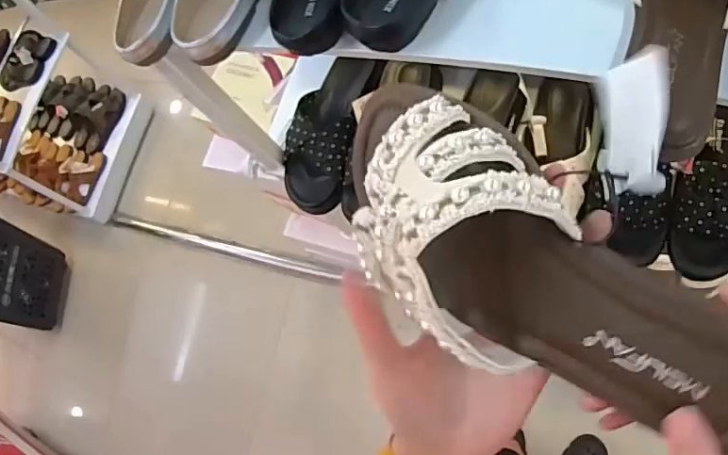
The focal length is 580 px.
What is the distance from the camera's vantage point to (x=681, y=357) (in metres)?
0.201

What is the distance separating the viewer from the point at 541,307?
24.3cm

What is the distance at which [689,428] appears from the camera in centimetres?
19.7

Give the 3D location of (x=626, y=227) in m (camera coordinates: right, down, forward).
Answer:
(0.278, -0.001, 0.573)

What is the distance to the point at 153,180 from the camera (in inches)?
83.56

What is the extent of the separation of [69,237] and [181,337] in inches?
24.65

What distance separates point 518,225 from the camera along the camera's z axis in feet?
0.803

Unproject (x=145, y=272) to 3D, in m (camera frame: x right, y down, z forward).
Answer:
(-0.791, 0.155, 1.983)

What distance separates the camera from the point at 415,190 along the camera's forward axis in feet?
0.739

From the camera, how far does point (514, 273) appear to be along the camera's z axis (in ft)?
0.821

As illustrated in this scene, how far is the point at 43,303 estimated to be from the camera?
1887mm

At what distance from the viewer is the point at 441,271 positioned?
279mm

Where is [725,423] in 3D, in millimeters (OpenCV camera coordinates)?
(144, 82, 193)
